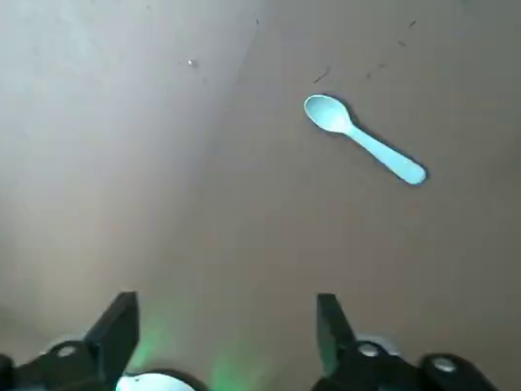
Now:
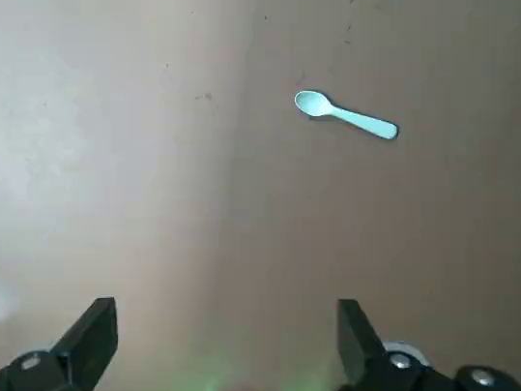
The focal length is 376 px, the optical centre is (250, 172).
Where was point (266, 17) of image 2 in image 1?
out of view
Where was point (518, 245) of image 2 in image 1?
[516, 335]
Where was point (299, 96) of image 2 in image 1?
[311, 99]
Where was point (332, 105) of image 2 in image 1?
[352, 122]
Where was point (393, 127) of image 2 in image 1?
[422, 172]
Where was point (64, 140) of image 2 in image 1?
[15, 73]
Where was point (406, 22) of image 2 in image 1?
[492, 40]
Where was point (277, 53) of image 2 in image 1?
[301, 35]
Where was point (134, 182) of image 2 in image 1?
[93, 144]
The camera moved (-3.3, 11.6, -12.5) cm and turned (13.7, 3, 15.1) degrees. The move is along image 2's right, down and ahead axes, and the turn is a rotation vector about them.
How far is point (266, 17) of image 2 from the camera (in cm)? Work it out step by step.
Match in image 1: out of view, so can't triangulate
Estimated depth ≈ 52.1 cm
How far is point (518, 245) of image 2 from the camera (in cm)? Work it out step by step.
Match in image 1: (516, 335)
Lens distortion: small
Without the rotation = (516, 335) rotated by (-13.7, -3, -15.1) degrees = (564, 362)
Disparity in y = 362 - 245 = 117 px
Pixels from centre = 362 - 172 = 190 px
Depth = (focal length × move down - pixels from centre × move ahead) / disparity = (376 × 11.6 - 190 × (-12.5)) / 117 = (4361.6 - (-2375)) / 117 = 6736.6 / 117 = 57.6 cm
